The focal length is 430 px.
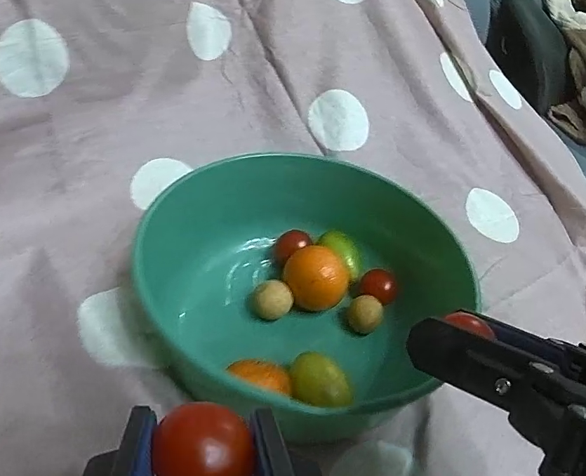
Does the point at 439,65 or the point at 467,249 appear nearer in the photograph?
the point at 467,249

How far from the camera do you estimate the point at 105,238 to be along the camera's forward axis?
0.330 m

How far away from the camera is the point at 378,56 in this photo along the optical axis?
46.2cm

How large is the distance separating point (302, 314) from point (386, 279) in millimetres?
67

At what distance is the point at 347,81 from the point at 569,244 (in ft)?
1.018

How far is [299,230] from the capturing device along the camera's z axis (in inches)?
13.05

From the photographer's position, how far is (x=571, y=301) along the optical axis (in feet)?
1.225

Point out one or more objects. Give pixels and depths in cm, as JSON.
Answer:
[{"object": "orange", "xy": [316, 277], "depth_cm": 28.5}, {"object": "round red tomato", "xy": [204, 456], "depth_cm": 9.1}, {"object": "green bowl", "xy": [178, 248], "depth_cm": 27.6}]

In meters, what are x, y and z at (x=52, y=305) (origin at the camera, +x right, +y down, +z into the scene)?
(-0.159, 0.042, 0.251)

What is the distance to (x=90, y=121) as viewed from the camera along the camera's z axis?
35.9cm

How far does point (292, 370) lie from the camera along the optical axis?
0.788ft

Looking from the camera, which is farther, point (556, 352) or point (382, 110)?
point (382, 110)

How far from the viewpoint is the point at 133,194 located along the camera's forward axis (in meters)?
0.385

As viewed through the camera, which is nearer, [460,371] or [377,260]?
[460,371]

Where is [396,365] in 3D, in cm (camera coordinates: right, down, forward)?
(7.2, 8.2, 27.6)

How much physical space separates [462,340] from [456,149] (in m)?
0.386

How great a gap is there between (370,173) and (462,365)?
0.212 m

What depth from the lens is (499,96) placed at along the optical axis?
572 millimetres
